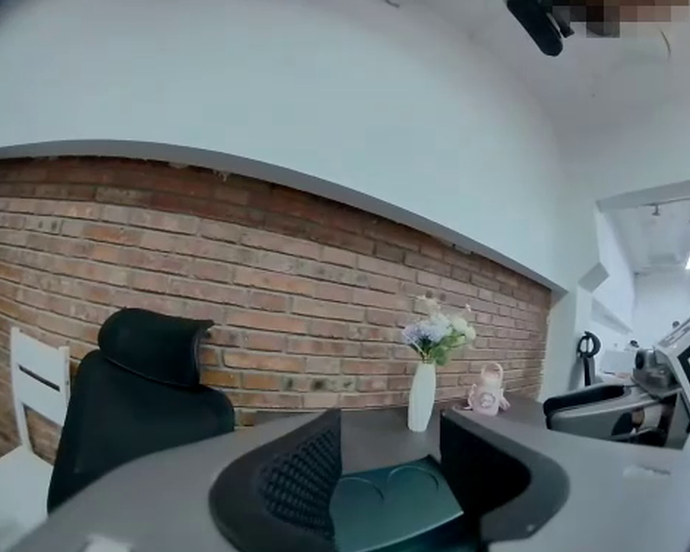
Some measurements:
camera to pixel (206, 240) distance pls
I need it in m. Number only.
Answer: 0.608
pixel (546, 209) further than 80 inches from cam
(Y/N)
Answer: N
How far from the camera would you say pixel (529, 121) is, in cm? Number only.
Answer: 107.5
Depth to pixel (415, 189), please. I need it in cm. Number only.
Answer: 67.5
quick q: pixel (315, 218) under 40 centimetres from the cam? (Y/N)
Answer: N
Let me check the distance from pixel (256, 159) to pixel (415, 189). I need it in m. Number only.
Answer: 0.469
